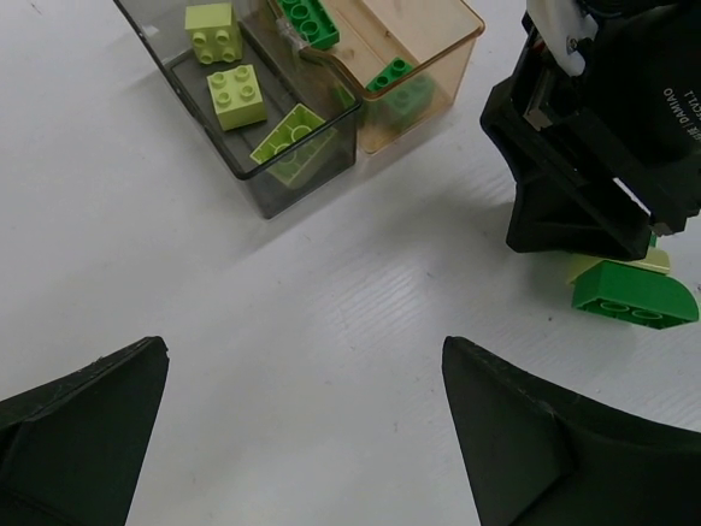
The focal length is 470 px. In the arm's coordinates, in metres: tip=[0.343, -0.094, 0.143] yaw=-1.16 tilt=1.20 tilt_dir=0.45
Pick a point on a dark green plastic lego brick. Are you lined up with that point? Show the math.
Dark green plastic lego brick: at (626, 294)
Spot straight below the gripper: (331, 391)
Error right in the image ≈ 0.148 m
Error up in the image ≈ 0.039 m
Image right, in the arm's axes = (cos(yaw), sin(yaw)) = (cos(-1.16), sin(-1.16)) = (0.399, -0.917)
Image up, in the arm's axes = (-sin(yaw), cos(yaw)) = (0.917, 0.399)
Move = error right · image right + error up · image up = 0.148 · (0.399, -0.917) + 0.039 · (0.917, 0.399) = (0.095, -0.120) m
Goal = tip + move = (0.343, -0.094) + (0.095, -0.120) = (0.438, -0.214) m
Length of the move = √(0.095² + (-0.120)²) = 0.153 m
Lined up (within 0.02 m)? 0.153 ≥ 0.02, so no
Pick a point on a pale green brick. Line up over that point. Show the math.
Pale green brick: at (236, 95)
Spot straight below the gripper: (331, 391)
Error right in the image ≈ -0.058 m
Error up in the image ≈ 0.188 m
Image right, in the arm's axes = (cos(yaw), sin(yaw)) = (cos(-1.16), sin(-1.16)) = (0.399, -0.917)
Image up, in the arm's axes = (-sin(yaw), cos(yaw)) = (0.917, 0.399)
Move = error right · image right + error up · image up = -0.058 · (0.399, -0.917) + 0.188 · (0.917, 0.399) = (0.149, 0.128) m
Goal = tip + move = (0.343, -0.094) + (0.149, 0.128) = (0.492, 0.034) m
Length of the move = √(0.149² + 0.128²) = 0.196 m
Already lined up (within 0.02 m)? 0.196 ≥ 0.02, so no
